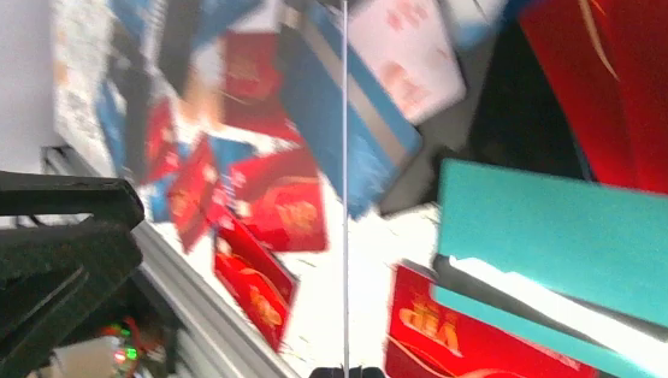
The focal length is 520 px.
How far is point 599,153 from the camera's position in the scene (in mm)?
147

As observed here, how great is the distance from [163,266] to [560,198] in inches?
13.13

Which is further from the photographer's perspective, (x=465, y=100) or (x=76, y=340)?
(x=76, y=340)

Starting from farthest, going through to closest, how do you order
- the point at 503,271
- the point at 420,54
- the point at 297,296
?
the point at 297,296 > the point at 420,54 > the point at 503,271

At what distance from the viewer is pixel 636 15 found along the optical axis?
0.452ft

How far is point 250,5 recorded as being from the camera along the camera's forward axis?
282 millimetres

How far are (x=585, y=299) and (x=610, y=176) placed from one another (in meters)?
0.038

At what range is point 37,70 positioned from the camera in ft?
2.079

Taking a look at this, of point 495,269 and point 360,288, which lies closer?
point 495,269

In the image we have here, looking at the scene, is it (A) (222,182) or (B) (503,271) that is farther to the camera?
(A) (222,182)

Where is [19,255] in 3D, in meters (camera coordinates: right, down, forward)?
(-0.083, 0.018, 0.137)

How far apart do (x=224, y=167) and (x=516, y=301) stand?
0.203 meters

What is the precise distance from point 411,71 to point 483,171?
4.9cm

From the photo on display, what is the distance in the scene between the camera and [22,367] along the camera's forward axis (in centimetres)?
15.1

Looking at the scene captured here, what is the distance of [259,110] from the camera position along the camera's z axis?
0.931ft

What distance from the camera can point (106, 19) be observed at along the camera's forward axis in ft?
1.498

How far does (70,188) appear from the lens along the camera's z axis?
160mm

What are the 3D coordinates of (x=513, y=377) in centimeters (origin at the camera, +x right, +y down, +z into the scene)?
(6.2, 6.5, 17.5)

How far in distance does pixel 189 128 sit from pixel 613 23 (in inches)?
10.74

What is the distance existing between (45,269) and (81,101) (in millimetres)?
451

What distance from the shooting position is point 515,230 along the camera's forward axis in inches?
6.59

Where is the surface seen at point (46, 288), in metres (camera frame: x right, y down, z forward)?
(-0.089, 0.031, 0.159)

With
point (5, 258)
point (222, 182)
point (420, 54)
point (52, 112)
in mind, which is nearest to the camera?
point (5, 258)
